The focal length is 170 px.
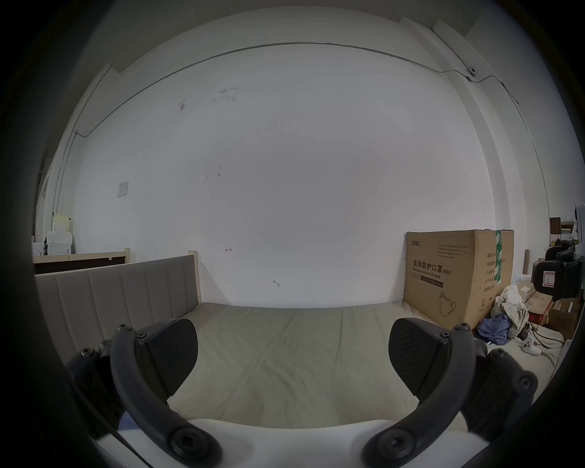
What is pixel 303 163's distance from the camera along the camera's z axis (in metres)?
1.127

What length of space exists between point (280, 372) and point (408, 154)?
62.46 inches

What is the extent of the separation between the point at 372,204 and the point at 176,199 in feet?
4.880

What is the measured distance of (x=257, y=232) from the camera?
1.138 metres

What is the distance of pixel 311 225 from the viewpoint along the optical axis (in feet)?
3.674

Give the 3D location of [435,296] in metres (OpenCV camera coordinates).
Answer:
(0.798, 0.349, 0.708)

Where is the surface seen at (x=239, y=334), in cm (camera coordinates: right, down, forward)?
(-26.1, 48.5, 72.1)

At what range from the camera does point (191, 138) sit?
3.876 ft

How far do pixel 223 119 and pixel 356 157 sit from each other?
112.4cm

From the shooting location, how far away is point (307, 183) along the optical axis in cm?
112.4

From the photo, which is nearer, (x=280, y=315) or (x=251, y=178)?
(x=280, y=315)

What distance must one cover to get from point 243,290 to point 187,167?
3.524ft

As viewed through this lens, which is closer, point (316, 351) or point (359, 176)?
point (316, 351)

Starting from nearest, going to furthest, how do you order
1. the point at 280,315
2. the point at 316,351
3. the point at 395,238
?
the point at 316,351
the point at 280,315
the point at 395,238

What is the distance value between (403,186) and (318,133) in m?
0.737

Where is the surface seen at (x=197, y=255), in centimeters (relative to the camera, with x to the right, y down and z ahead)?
(-70.6, 15.5, 115.5)

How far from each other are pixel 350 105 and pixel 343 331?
5.261ft

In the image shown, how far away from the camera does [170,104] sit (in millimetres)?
1212

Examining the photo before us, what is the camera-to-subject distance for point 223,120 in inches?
46.03

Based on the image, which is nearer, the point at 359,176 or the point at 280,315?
the point at 280,315

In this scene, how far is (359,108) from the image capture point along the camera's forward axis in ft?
3.625

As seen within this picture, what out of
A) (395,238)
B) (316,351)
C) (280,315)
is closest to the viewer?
(316,351)

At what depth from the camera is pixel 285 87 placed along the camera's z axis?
114.9 centimetres
